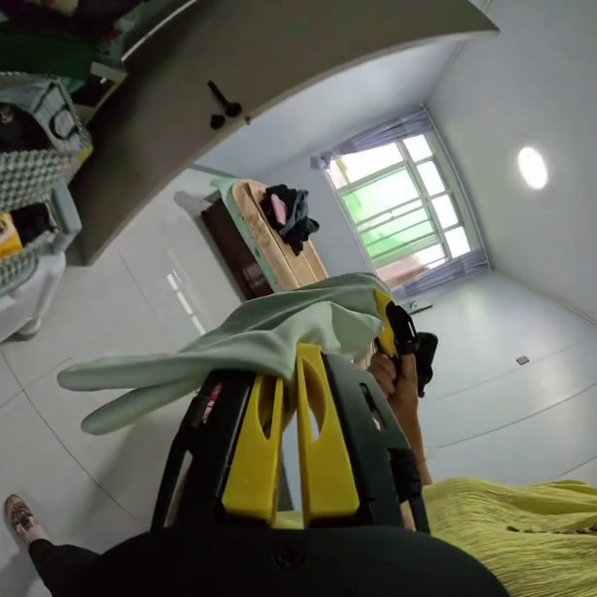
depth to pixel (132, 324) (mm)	1347
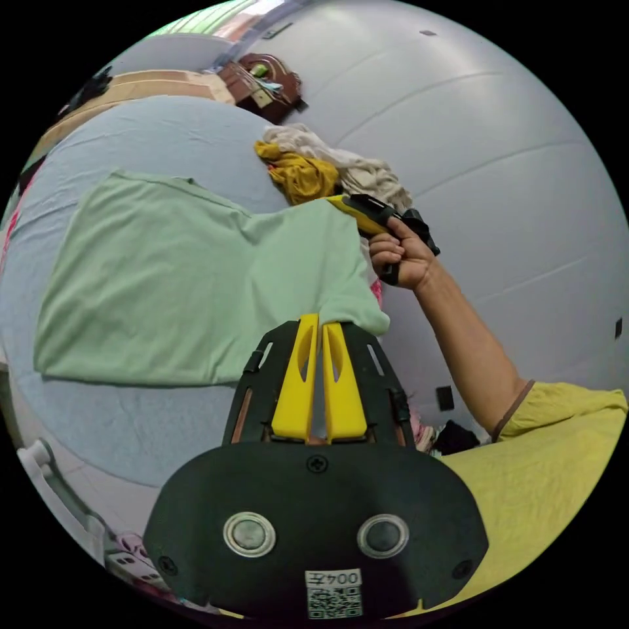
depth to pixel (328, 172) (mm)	507
